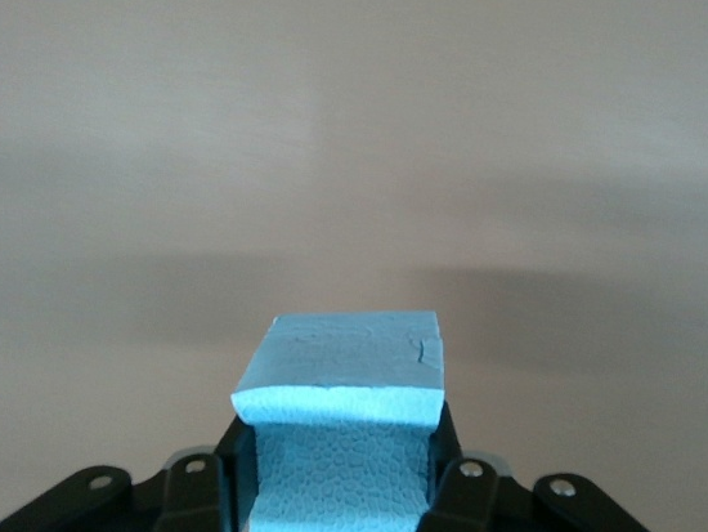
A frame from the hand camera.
**Say whether the blue block at (341, 366) is located less than 10 cm from the camera that shot this.**
No.

**Let me know the depth of the spot at pixel (323, 14). Measure in cm. Reply in plain English.**
The spot at pixel (323, 14) sits about 31.1 cm away.

**Compare the depth of the spot at pixel (542, 264) and the spot at pixel (7, 362); which is closer to the camera? Reply in plain English.**
The spot at pixel (542, 264).

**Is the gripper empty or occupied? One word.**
Occupied

**How far is the blue block at (341, 366) away from the spot at pixel (49, 107)? Measure in cm. Reply in plain English.**
Somewhere around 31.0 cm.

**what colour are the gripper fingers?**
Black

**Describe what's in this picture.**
A black gripper with bolted joints holds a light blue foam-like block in front of a plain, blurry greyish-beige surface.

